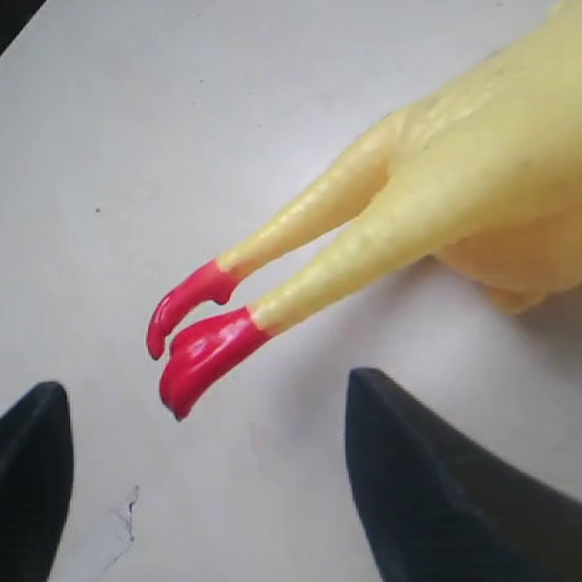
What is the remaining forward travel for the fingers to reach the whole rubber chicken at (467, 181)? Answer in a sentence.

The forward distance from the fingertips along the approach axis to the whole rubber chicken at (467, 181) is 5.4 cm.

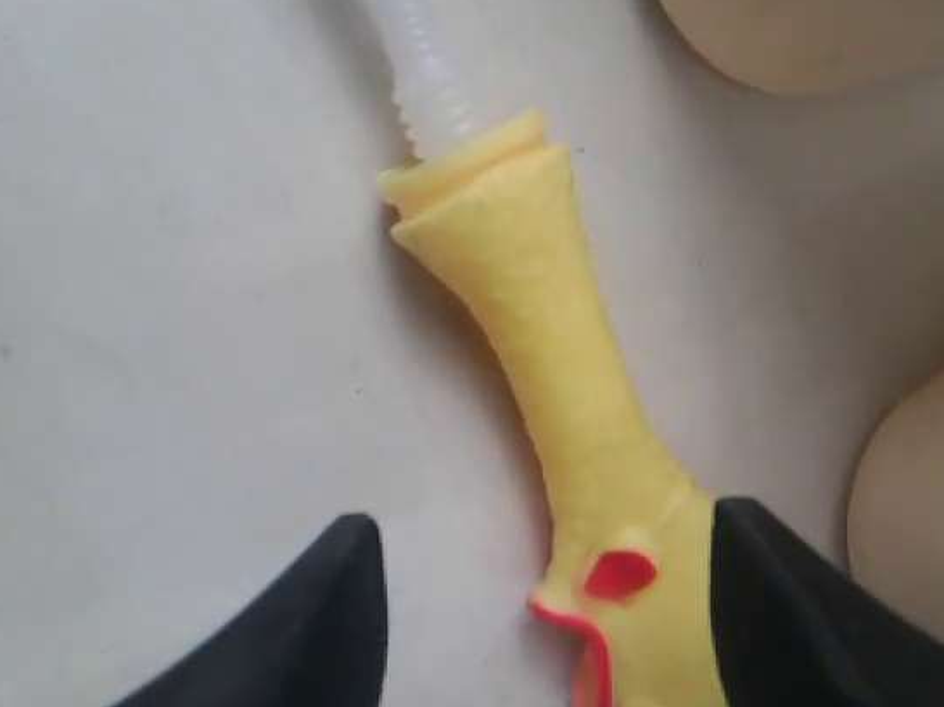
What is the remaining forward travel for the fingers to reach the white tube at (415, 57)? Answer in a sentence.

The forward distance from the fingertips along the approach axis to the white tube at (415, 57) is 7.4 cm.

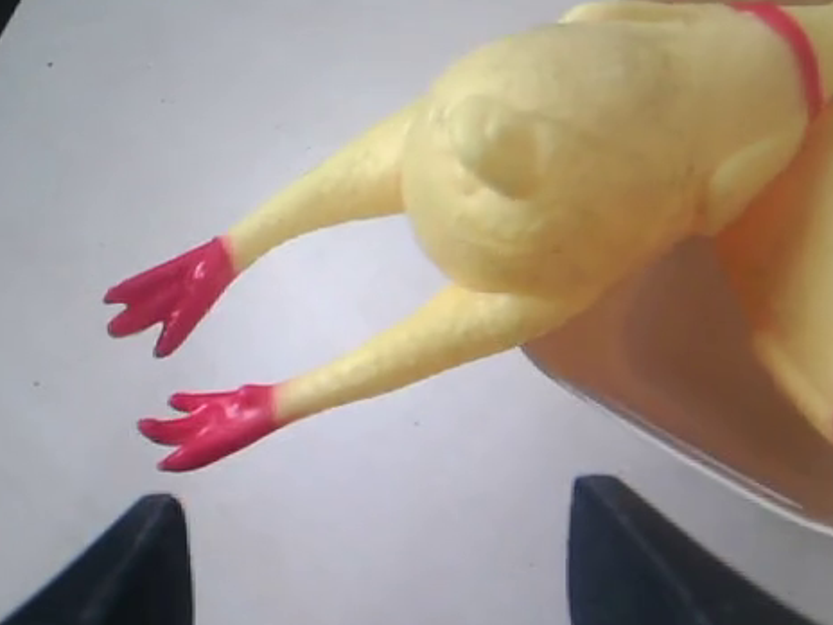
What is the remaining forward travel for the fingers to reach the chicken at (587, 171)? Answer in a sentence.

The forward distance from the fingertips along the approach axis to the chicken at (587, 171) is 12.6 cm.

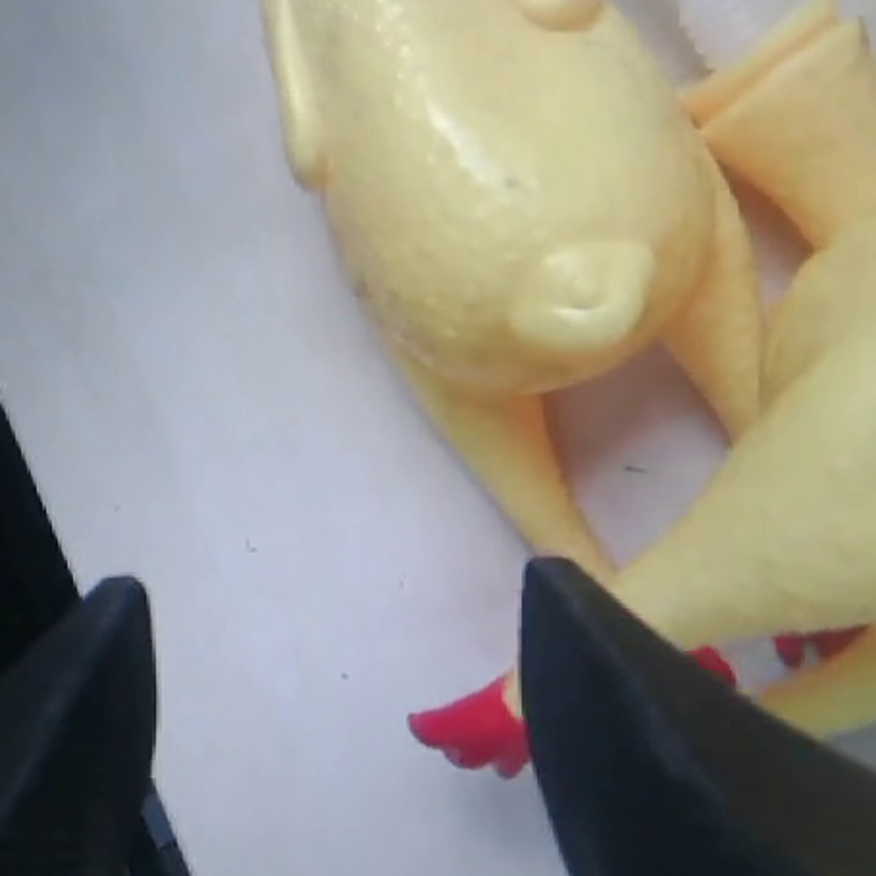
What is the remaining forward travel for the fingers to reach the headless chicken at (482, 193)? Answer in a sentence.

The forward distance from the fingertips along the approach axis to the headless chicken at (482, 193) is 7.7 cm.

